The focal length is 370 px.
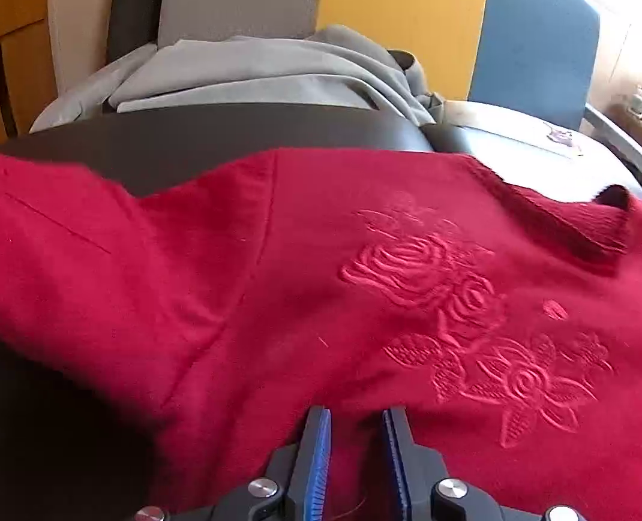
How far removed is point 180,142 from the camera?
282 millimetres

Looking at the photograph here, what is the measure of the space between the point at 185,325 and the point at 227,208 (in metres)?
0.065

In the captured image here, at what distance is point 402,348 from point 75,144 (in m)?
0.350

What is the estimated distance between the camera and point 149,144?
0.281m

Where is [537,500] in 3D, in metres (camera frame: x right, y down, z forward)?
(0.069, 0.075, 0.085)

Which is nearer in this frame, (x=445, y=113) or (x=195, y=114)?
(x=195, y=114)

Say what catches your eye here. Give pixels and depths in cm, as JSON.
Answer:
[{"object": "ribbed collar", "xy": [570, 224], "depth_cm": 17.9}, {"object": "grey garment", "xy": [253, 75], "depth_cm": 55.9}, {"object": "red sweater", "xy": [300, 309], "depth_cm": 13.4}, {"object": "dark desk", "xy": [180, 135], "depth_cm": 29.3}]

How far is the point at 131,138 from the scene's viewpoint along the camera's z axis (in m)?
0.290

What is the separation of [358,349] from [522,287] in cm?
8.5

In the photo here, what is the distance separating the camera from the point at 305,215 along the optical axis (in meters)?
0.168

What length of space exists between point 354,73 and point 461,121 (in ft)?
0.790

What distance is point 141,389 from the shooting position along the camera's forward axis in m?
0.112

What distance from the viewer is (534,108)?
784 millimetres

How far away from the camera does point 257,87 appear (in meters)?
0.539

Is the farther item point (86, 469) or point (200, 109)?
point (200, 109)

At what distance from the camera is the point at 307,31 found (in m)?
0.717

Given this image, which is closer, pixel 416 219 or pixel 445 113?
pixel 416 219

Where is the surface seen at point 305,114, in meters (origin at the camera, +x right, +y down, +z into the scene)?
(-0.017, -0.140, 0.334)
